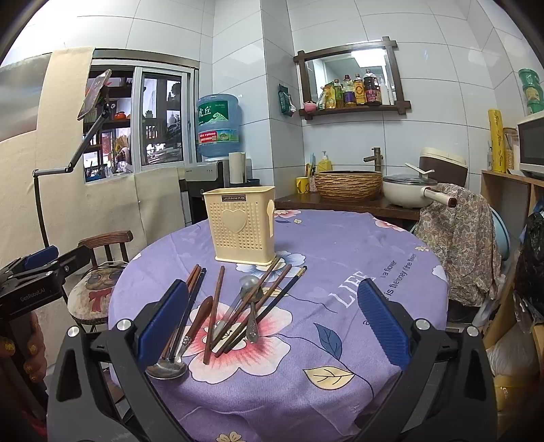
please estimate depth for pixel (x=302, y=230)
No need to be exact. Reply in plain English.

The estimated depth of pixel (x=302, y=230) from the camera is 626 mm.

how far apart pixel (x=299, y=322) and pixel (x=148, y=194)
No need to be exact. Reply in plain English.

distance from pixel (x=299, y=322) to pixel (x=148, y=194) is roughly 1128 mm

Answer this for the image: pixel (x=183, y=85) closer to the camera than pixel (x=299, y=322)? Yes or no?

No

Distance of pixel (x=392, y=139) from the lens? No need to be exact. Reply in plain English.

The camera is separated from pixel (x=392, y=139) by 1085 mm.

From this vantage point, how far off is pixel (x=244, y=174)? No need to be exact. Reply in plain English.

The distance between the lens and pixel (x=244, y=174) is 1092 mm.

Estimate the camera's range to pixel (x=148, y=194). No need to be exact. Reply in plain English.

From where the picture was taken, pixel (x=148, y=194) is about 1048 mm away.

